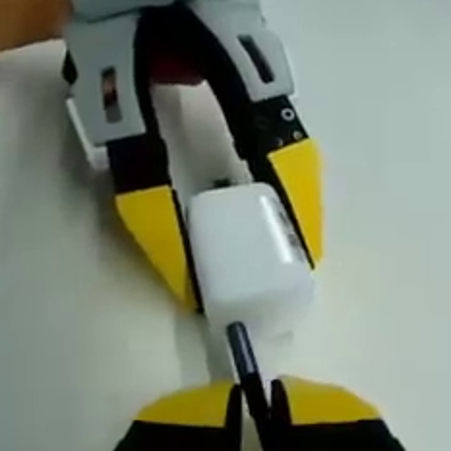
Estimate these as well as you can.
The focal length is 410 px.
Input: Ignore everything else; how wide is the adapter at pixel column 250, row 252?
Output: Around 0.036 metres across.
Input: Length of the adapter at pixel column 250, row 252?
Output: It's about 0.056 metres long.
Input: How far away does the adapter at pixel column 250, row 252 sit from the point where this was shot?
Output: It's about 0.136 metres away.
